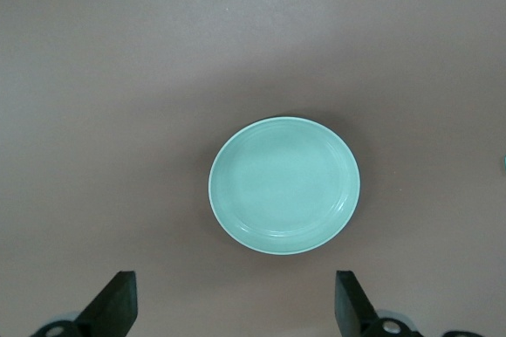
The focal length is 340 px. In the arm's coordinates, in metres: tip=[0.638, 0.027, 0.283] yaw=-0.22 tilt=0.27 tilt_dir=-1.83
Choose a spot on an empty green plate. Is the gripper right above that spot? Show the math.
Empty green plate: pixel (283, 186)
Where the gripper would land: (251, 124)
Offset right in the image ≈ 0.041 m
Offset up in the image ≈ -0.093 m
Image right, in the arm's axes = (cos(yaw), sin(yaw)) = (cos(-0.22), sin(-0.22)) = (0.976, -0.218)
Image up, in the arm's axes = (-sin(yaw), cos(yaw)) = (0.218, 0.976)
Move = offset right × image right + offset up × image up = 0.041 × (0.976, -0.218) + (-0.093) × (0.218, 0.976) = (0.020, -0.100) m
New position = tip + move = (0.638, 0.027) + (0.020, -0.100) = (0.658, -0.073) m
Distance to move = √(0.020² + (-0.100)²) = 0.102 m
Lined up (within 0.02 m)? 0.102 ≥ 0.02, so no
